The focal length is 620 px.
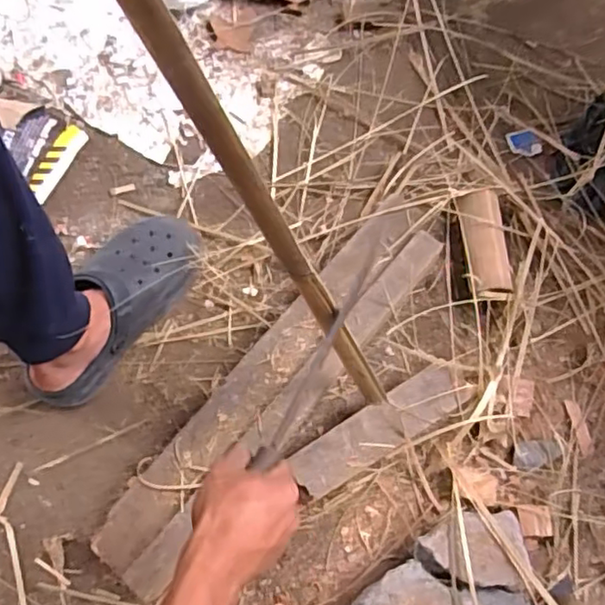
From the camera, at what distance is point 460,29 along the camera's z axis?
0.923 m

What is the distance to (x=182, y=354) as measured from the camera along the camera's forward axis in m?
0.801

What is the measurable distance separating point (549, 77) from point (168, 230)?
1.924 feet

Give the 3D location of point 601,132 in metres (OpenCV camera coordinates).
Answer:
(0.378, -0.214, 0.784)

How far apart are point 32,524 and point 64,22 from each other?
0.715m

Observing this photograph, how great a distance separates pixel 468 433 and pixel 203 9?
2.368ft

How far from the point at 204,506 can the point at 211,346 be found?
0.363 m

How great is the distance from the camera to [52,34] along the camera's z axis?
3.075 ft

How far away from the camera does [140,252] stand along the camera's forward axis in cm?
78.0

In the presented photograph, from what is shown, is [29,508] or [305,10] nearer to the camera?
[29,508]

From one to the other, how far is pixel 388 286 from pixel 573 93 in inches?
16.40

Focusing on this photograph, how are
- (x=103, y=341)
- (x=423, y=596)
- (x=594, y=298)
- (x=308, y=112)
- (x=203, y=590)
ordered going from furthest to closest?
(x=308, y=112) → (x=594, y=298) → (x=103, y=341) → (x=423, y=596) → (x=203, y=590)

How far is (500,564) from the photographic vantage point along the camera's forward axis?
643mm

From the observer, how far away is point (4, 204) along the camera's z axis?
19.04 inches

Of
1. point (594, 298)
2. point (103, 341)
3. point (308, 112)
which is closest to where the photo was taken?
point (103, 341)

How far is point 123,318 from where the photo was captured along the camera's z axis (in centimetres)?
73.3

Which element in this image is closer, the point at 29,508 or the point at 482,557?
the point at 482,557

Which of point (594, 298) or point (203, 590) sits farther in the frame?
point (594, 298)

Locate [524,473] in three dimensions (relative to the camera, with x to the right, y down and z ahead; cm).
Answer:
(26.8, 20.7, 73.9)

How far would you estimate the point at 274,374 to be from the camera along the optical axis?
0.737 metres

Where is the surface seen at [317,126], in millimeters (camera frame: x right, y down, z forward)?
(21, -249, 885)

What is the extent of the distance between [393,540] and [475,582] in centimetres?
10.7

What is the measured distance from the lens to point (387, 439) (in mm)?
722
